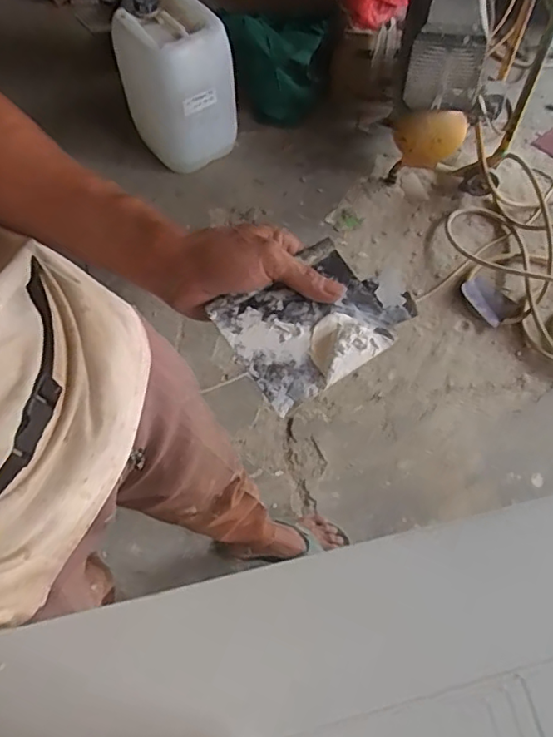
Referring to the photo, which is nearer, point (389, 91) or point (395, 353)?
point (395, 353)

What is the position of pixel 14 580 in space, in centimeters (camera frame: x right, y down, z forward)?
(-20.4, 16.4, 49.5)

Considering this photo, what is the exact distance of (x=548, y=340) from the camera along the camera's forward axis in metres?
1.43

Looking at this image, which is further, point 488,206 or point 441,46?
point 488,206

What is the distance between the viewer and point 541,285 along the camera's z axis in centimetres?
147.4

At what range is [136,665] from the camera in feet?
1.48

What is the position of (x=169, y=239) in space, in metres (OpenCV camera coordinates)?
(-0.075, -0.092, 0.414)

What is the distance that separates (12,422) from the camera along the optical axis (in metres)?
0.37

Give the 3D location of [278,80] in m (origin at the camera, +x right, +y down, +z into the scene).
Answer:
(0.008, -0.843, 1.654)

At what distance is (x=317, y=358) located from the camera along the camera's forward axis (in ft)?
1.42

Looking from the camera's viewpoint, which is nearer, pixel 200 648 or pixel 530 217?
pixel 200 648

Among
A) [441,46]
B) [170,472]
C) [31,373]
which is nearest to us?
[31,373]

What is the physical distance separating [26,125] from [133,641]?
37.2 centimetres

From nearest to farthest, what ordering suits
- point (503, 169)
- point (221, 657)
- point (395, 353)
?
point (221, 657)
point (395, 353)
point (503, 169)

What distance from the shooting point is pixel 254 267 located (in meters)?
0.41

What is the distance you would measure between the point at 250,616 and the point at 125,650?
3.59 inches

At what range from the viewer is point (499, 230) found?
62.30 inches

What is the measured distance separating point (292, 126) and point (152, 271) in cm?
144.8

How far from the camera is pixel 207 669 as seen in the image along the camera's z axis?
0.46 meters

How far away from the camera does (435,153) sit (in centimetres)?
152.0

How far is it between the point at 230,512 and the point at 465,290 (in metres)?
0.87

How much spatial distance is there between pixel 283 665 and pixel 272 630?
2.5 cm

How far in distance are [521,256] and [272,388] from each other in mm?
1314
